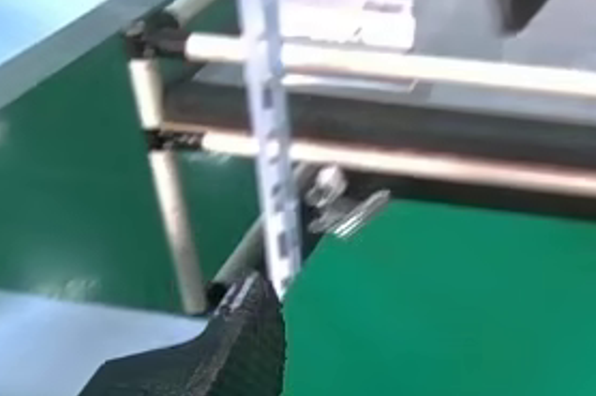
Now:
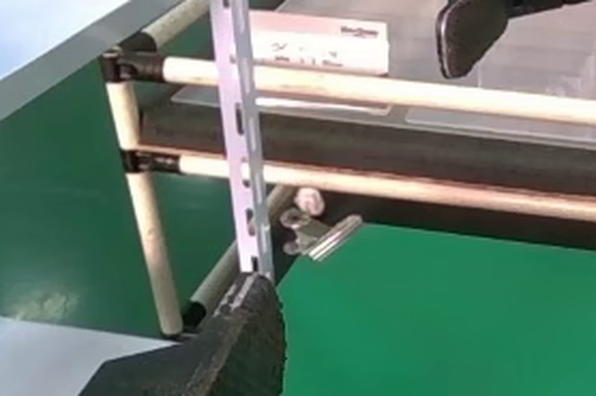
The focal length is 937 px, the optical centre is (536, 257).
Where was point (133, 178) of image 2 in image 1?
[156, 156]
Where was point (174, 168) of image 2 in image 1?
[197, 145]
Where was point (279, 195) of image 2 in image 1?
[303, 173]
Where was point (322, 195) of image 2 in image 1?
[344, 175]
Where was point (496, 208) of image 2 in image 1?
[521, 186]
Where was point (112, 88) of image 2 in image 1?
[135, 65]
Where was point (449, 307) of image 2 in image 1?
[477, 284]
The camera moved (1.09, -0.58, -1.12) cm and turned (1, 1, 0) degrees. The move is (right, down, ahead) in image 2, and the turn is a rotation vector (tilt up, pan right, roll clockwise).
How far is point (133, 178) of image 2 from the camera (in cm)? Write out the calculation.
In image 1: (156, 156)
Lens distortion: small
Without the rotation = (156, 156) rotated by (-1, -1, 0) degrees = (137, 172)
Disparity in y = 172 - 178 = -6 px, too small to triangulate
Estimated depth ~ 116.5 cm
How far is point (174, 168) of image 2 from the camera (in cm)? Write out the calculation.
In image 1: (197, 145)
Lens distortion: small
Without the rotation = (197, 145) rotated by (-1, -1, 0) degrees = (179, 161)
Disparity in y = 161 - 168 = -7 px, too small to triangulate
Estimated depth ~ 114.2 cm
